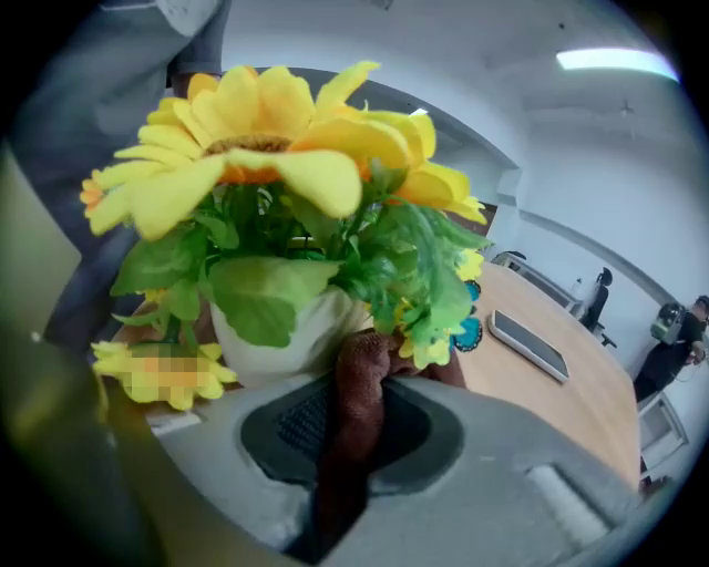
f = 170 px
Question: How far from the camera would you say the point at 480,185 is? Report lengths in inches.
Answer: about 107.1 inches

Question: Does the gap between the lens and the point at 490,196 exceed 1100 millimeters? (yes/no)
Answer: yes

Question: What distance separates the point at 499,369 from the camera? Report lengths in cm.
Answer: about 15.8 centimeters

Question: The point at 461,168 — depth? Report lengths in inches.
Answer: about 122.5 inches

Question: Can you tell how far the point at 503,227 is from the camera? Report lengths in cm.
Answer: about 229.9 centimeters

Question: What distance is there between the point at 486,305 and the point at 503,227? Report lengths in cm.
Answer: about 321.7 centimeters

